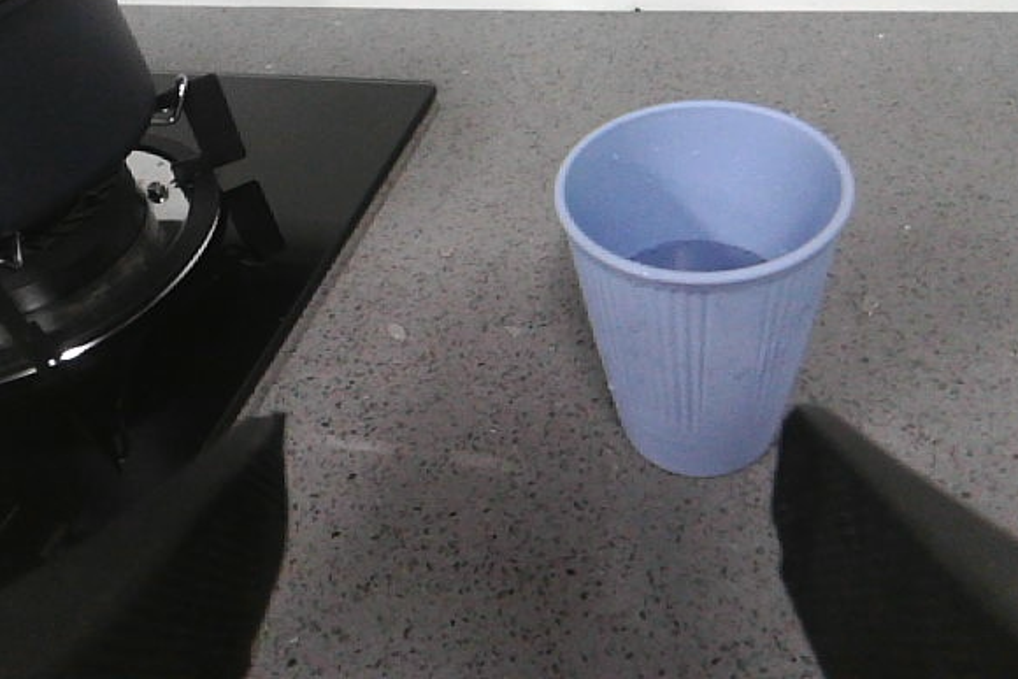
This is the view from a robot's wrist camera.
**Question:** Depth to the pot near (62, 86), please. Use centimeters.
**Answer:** 32.6cm

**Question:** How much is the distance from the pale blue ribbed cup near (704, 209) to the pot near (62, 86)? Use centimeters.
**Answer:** 24.3cm

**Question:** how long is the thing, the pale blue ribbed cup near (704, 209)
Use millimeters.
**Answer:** 117mm

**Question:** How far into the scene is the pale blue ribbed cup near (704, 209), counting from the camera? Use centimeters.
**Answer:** 29.1cm

